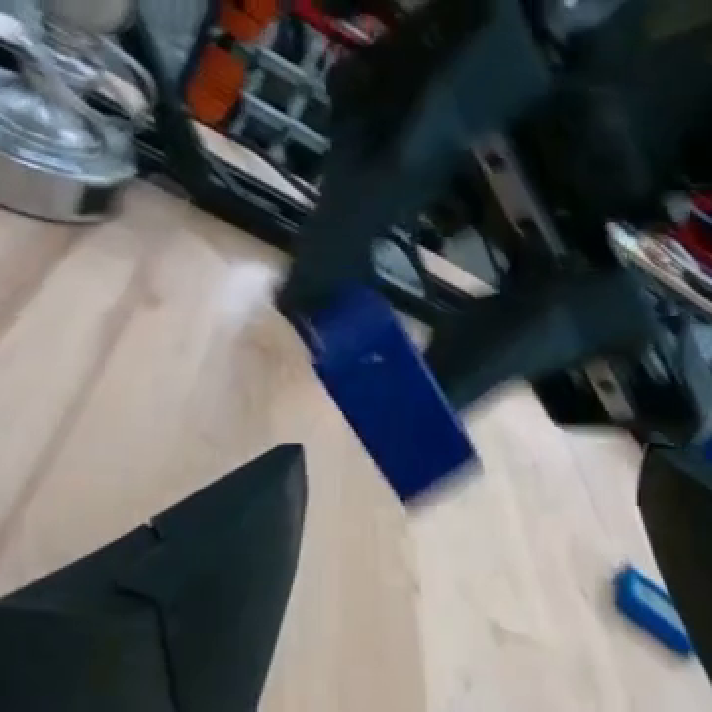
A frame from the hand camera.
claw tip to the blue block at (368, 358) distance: 0.026 m.
